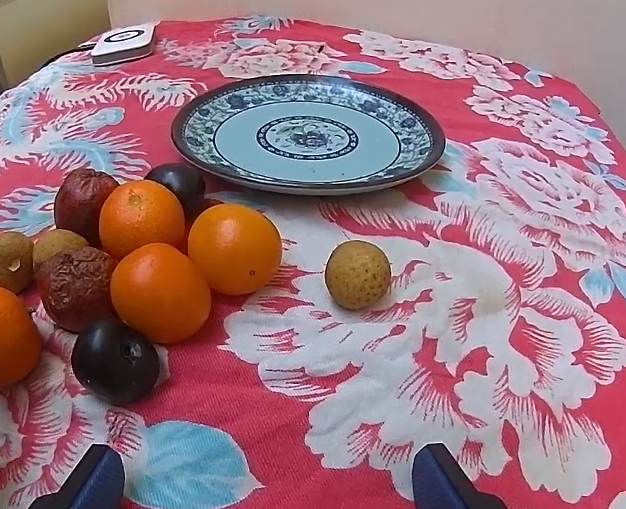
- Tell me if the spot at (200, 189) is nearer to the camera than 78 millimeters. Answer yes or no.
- no
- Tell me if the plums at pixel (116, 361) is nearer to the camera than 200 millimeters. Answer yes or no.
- yes
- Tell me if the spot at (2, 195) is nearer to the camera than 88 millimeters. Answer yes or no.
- no
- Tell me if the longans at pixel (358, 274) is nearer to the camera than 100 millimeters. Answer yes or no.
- no
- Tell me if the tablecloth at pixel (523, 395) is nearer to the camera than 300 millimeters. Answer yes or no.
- yes
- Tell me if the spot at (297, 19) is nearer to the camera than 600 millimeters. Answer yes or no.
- yes
